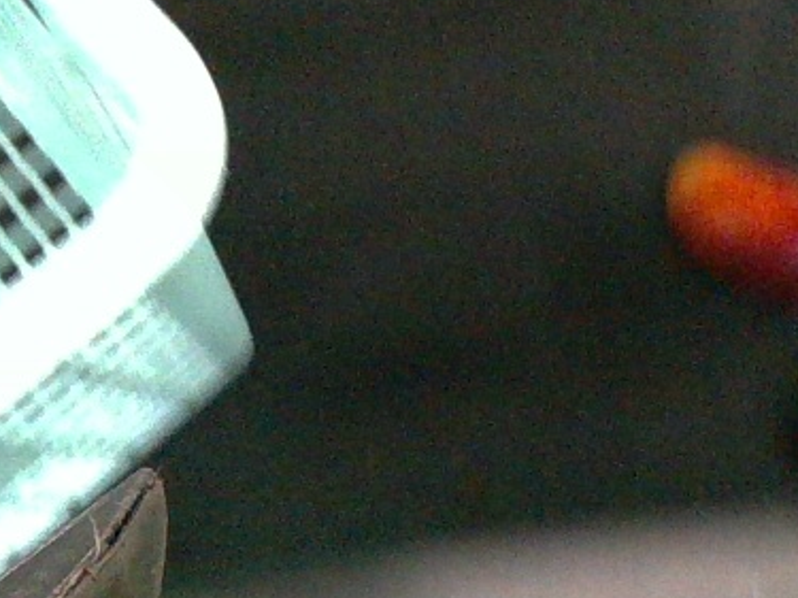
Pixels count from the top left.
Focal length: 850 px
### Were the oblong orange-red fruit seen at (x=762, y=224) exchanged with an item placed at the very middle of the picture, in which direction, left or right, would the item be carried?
Right

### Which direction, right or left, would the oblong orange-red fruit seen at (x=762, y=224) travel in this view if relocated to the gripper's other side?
Left

